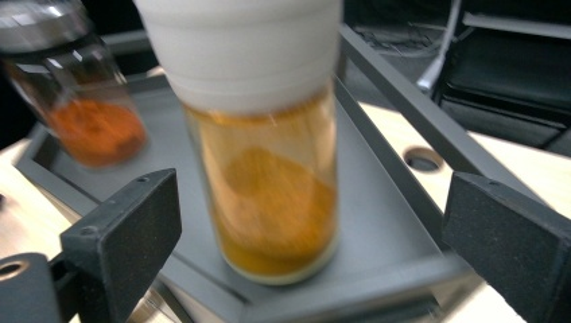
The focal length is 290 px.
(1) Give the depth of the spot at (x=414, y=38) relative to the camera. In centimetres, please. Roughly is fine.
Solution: 247 centimetres
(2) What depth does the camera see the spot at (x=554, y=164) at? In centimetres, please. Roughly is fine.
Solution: 34 centimetres
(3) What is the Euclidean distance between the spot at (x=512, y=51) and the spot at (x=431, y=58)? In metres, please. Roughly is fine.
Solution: 1.38 metres
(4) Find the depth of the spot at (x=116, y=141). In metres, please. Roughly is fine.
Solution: 0.20 metres
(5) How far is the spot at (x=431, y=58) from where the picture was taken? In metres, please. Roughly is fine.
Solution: 2.30 metres
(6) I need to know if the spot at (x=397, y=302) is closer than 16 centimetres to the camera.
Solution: Yep
